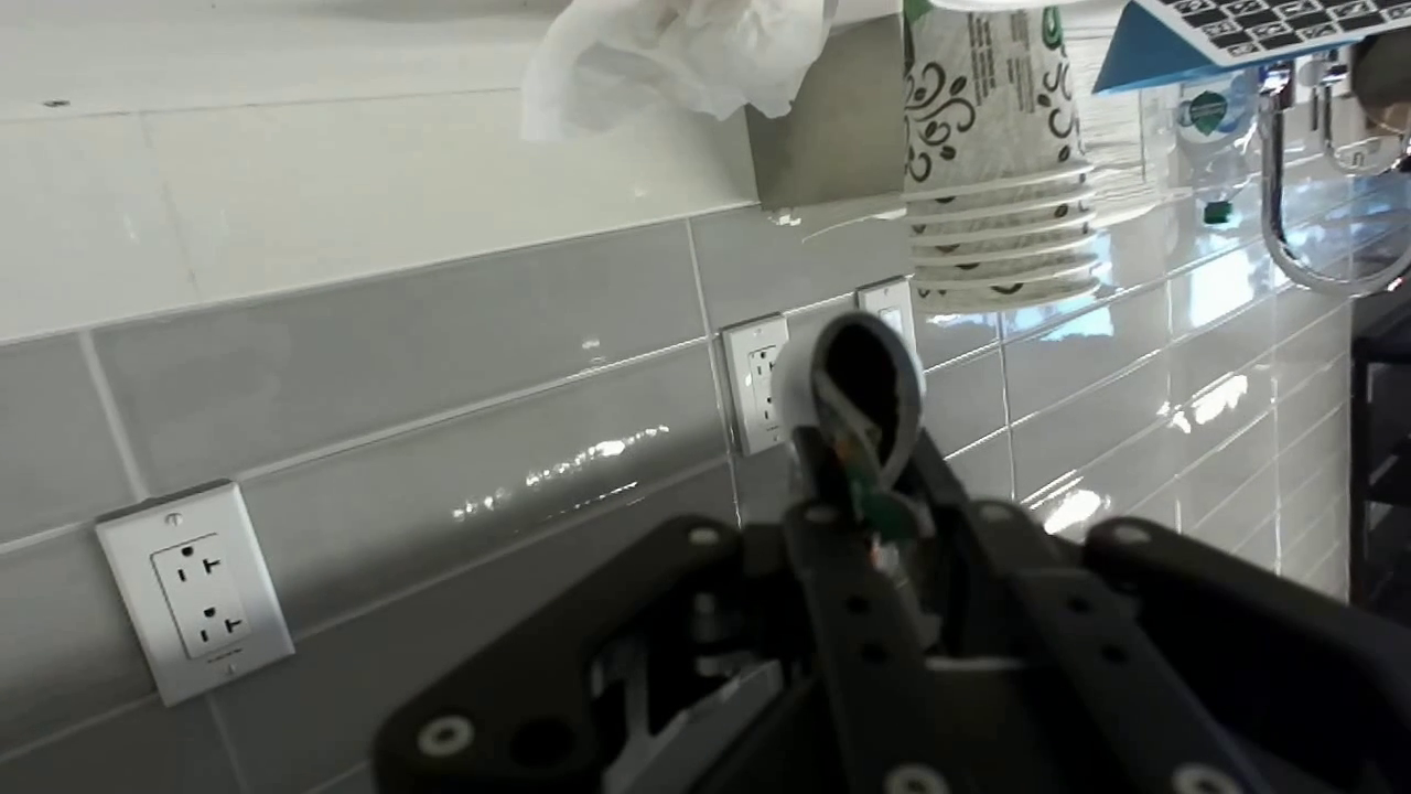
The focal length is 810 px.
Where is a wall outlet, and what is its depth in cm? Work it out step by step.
Position in the image: (179, 542)
Edge pixels: (163, 497), (229, 680)
Size in pixels = √((229 − 163)² + (680 − 497)²) = 195 px
True size ≈ 11.6 cm
Distance from the camera = focal length × true size / size in pixels = 810 × 11.6 / 195 = 48.2 cm
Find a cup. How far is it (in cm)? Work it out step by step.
Position in the image: (992, 111)
Edge pixels: (905, 102), (1074, 102)
Size in pixels = 1074 − 905 = 169 px
True size ≈ 7.2 cm
Distance from the camera = focal length × true size / size in pixels = 810 × 7.2 / 169 = 34.5 cm
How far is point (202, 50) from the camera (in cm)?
34.0
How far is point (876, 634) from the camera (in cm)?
9.1
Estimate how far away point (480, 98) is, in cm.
53.2
